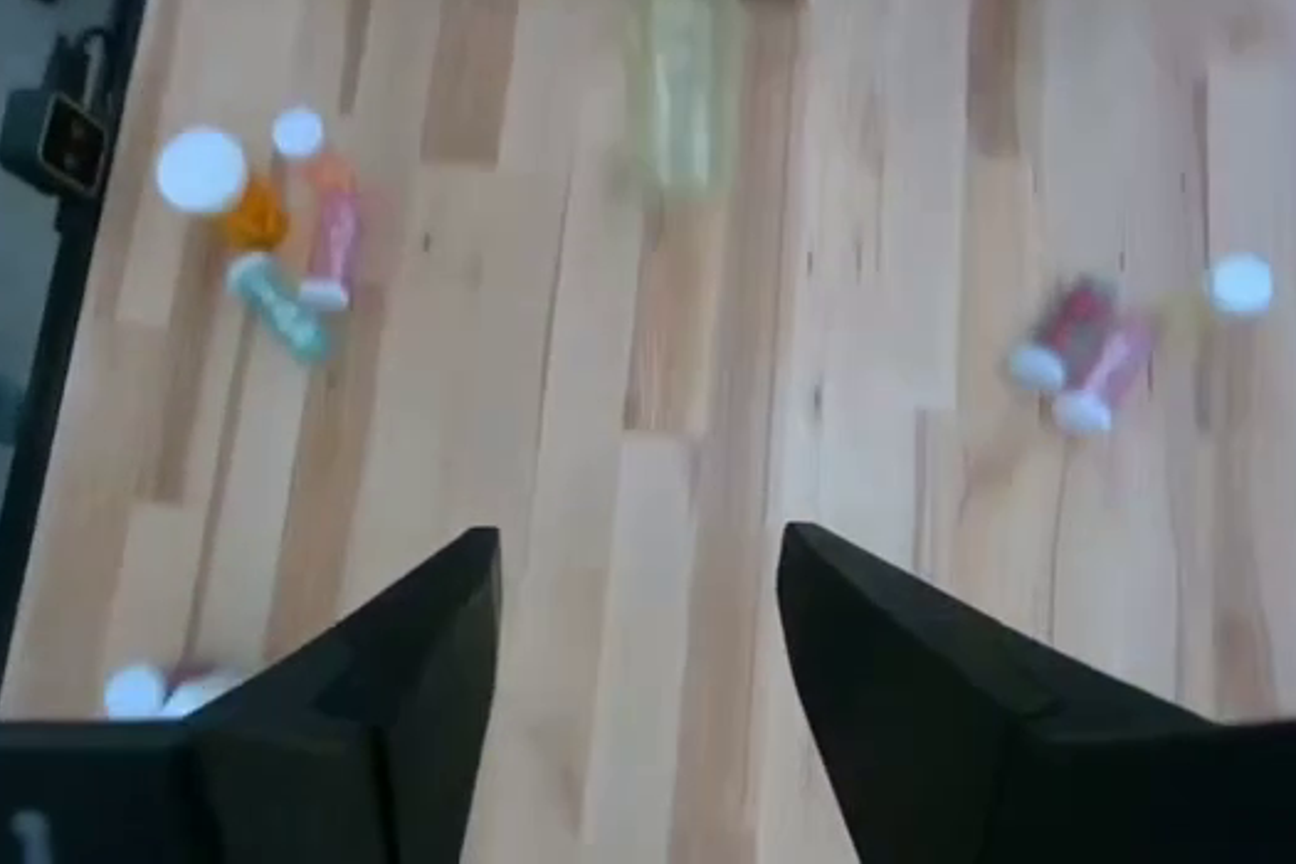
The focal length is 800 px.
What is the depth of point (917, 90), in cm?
45.5
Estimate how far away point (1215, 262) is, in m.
0.429
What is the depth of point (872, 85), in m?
0.457
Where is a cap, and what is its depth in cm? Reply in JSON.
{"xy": [203, 171], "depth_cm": 39.7}
